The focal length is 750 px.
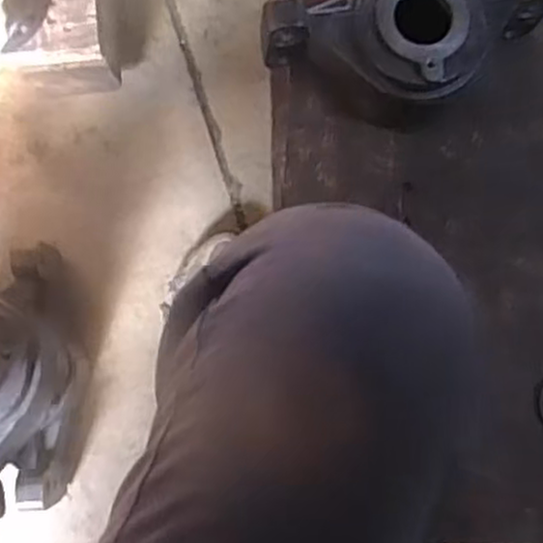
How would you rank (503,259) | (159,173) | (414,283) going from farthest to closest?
(159,173), (503,259), (414,283)

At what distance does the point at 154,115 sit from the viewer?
0.766 m

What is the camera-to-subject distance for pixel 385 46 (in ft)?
1.852

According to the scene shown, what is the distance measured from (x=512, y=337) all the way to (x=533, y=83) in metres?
0.227

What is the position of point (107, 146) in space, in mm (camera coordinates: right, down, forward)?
(-167, -128, 764)

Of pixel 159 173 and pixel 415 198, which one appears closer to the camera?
pixel 415 198

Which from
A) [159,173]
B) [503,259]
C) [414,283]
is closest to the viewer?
[414,283]

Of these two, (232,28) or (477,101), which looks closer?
(477,101)

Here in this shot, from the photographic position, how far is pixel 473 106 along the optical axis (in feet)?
2.156

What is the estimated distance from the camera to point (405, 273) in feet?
0.902

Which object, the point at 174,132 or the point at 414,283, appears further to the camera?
the point at 174,132

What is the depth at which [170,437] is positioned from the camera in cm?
28.4

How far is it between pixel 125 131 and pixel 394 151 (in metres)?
0.283

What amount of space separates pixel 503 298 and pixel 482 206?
0.081 metres

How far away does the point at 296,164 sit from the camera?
0.643 m

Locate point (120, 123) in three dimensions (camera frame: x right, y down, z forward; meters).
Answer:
(-0.154, -0.151, 0.764)

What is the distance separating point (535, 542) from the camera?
24.12 inches

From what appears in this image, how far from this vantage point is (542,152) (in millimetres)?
662

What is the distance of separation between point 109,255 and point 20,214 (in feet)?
0.323

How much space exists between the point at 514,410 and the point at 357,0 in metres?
0.354

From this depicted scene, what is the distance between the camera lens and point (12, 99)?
0.759m

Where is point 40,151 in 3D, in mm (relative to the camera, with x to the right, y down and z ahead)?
(-233, -121, 757)

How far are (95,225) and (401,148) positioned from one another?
12.28 inches
